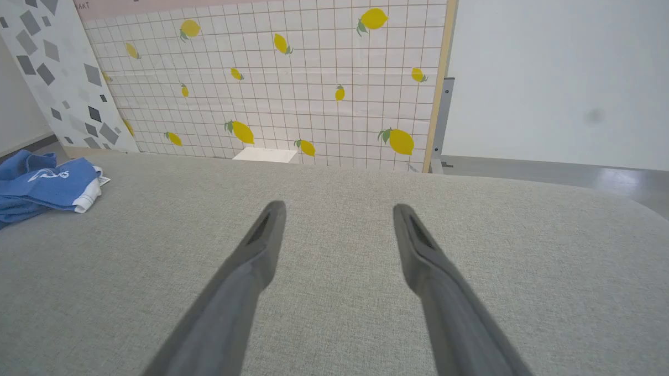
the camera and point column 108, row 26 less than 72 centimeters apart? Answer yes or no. no
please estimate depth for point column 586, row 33 Roughly 76.6 centimeters from the viewpoint.
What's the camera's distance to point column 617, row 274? The depth is 26.0 centimeters.
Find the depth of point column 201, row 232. 31.9 centimeters, roughly.
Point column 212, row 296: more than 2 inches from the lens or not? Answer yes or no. yes
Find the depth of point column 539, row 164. Looks like 100.9 centimeters.
